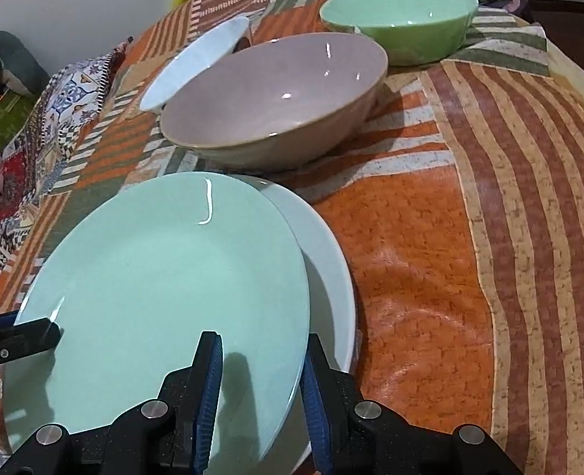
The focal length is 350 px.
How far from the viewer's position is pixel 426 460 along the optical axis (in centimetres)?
6.2

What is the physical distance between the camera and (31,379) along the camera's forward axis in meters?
0.142

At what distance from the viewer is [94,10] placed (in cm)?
114.1

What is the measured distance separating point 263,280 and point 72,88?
83.9 centimetres

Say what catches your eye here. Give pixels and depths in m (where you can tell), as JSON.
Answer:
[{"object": "pink bowl", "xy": [276, 101], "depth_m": 0.260}, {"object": "patchwork orange-striped cloth", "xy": [518, 225], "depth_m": 0.149}, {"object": "green bowl", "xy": [400, 19]}, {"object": "mint-green plate", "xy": [164, 309], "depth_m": 0.158}, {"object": "white plate", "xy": [329, 259], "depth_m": 0.153}]

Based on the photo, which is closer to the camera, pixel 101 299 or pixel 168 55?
pixel 101 299

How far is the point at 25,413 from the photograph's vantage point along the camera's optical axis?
125 mm

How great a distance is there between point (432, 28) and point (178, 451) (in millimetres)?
280

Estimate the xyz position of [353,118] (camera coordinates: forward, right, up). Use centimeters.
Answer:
(17.7, 3.3, 6.4)

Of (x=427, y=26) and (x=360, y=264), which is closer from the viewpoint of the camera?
(x=360, y=264)

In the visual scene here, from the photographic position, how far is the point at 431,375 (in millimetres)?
131

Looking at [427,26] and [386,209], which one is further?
[427,26]

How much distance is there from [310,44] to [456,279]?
204 mm

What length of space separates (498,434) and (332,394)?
0.090 m

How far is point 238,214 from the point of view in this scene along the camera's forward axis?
157 mm

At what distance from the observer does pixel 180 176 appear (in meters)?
0.178

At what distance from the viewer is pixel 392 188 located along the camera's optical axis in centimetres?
17.9

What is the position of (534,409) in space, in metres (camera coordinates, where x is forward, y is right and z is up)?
(0.109, 0.107, -0.070)
